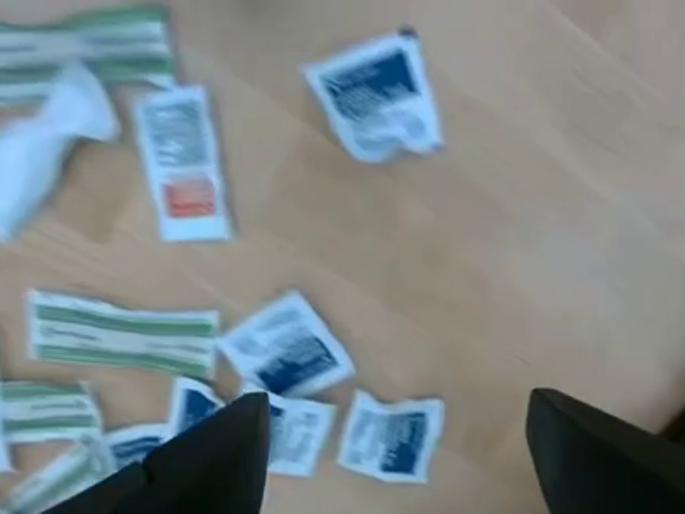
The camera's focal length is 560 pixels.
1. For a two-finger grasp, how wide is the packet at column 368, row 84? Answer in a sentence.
The true width of the packet at column 368, row 84 is 1.7 inches.
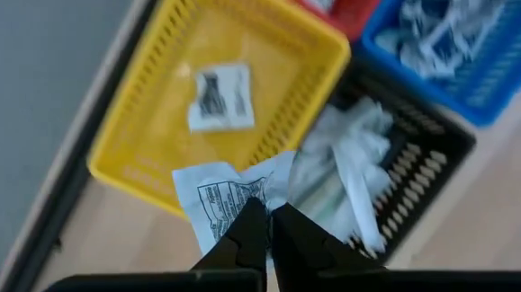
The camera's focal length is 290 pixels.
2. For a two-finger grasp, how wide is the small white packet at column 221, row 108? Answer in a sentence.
The true width of the small white packet at column 221, row 108 is 1.6 inches.
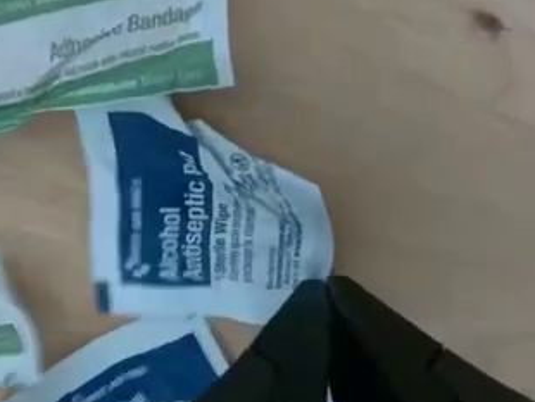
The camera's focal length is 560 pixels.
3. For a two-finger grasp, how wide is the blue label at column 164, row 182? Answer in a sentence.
The true width of the blue label at column 164, row 182 is 0.7 inches.
